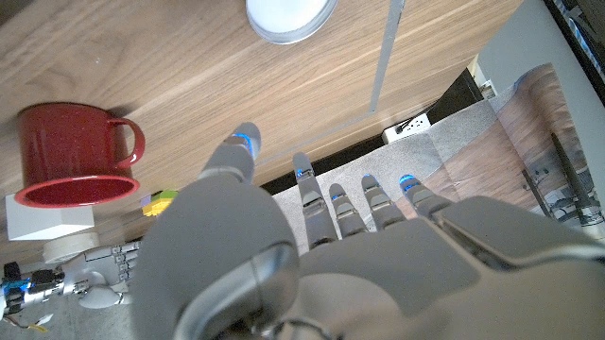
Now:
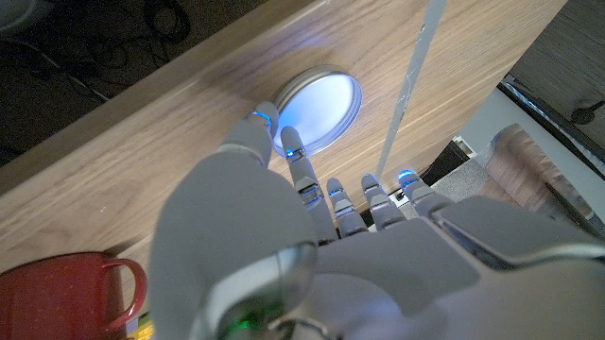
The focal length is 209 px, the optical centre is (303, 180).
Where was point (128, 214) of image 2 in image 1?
[121, 73]
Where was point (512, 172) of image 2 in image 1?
[524, 120]
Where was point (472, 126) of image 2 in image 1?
[508, 69]
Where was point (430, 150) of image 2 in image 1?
[438, 78]
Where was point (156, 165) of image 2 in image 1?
[138, 19]
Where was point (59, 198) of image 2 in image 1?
[56, 36]
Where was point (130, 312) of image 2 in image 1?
[134, 158]
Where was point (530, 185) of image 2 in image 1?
[538, 135]
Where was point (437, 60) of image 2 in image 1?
out of view
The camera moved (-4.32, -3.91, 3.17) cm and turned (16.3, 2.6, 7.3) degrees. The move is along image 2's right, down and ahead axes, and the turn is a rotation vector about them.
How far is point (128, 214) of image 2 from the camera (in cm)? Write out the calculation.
Same point in image 1: (121, 73)
Lens distortion: small, but non-square pixels can throw off triangulation
Depth by eye ≈ 17.8 cm
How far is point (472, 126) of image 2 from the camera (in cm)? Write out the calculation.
Same point in image 1: (508, 69)
Lens distortion: small, but non-square pixels can throw off triangulation
Depth by eye ≈ 151.0 cm
